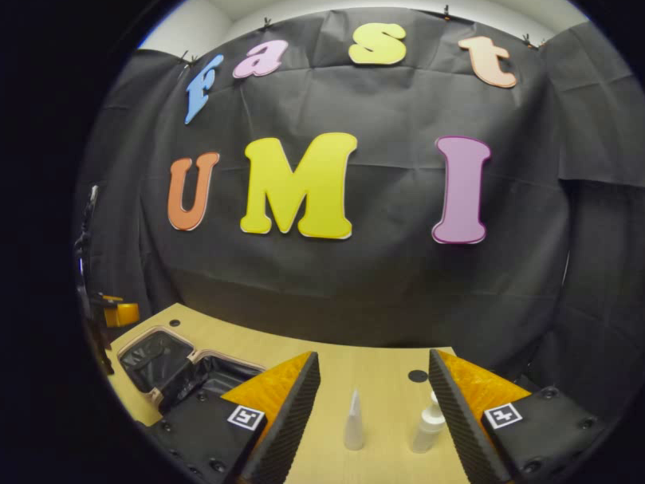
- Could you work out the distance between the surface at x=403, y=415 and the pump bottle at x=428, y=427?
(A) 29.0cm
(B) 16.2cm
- B
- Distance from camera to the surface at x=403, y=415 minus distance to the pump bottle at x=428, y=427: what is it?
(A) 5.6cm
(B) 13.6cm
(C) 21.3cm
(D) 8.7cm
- B
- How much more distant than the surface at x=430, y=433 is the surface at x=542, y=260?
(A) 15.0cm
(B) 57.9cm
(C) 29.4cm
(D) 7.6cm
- C
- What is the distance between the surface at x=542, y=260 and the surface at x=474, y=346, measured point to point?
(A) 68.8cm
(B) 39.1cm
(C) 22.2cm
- B
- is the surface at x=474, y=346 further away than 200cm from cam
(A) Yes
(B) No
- B
